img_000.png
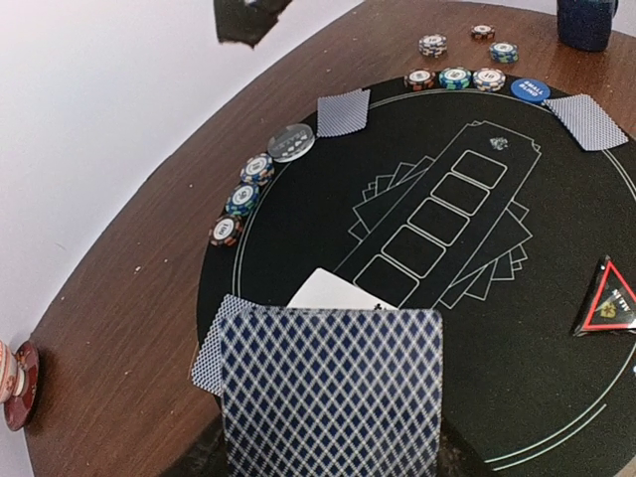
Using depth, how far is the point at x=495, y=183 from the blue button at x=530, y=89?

15.8 cm.

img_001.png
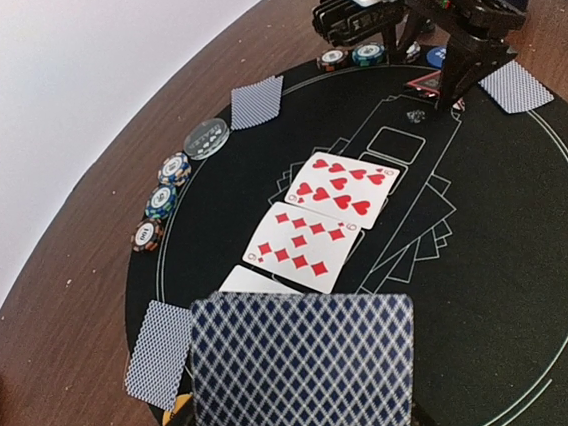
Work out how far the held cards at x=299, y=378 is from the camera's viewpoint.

6.7 cm.

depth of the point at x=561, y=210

19.4 cm.

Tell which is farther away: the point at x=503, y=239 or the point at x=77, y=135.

The point at x=77, y=135.

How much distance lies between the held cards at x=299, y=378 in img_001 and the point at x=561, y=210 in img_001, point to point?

24.4 cm.

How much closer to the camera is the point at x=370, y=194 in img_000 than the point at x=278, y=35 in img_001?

19.4 cm.

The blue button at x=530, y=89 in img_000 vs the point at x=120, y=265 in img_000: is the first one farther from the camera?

No.

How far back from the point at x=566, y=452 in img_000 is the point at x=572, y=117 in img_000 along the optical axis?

12.2 cm.

